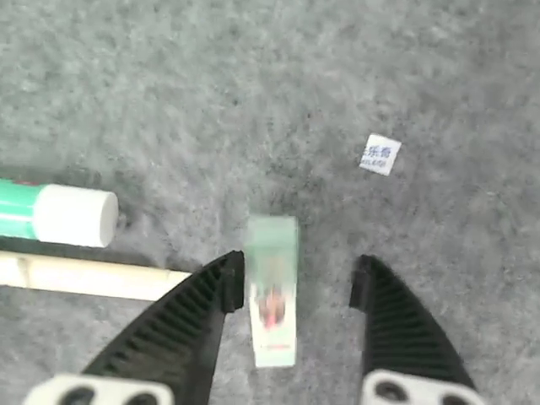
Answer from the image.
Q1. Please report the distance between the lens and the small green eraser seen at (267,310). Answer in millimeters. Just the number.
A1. 135

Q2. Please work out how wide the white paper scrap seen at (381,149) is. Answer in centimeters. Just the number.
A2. 1.2

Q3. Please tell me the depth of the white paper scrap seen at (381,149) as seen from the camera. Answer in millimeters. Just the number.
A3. 147

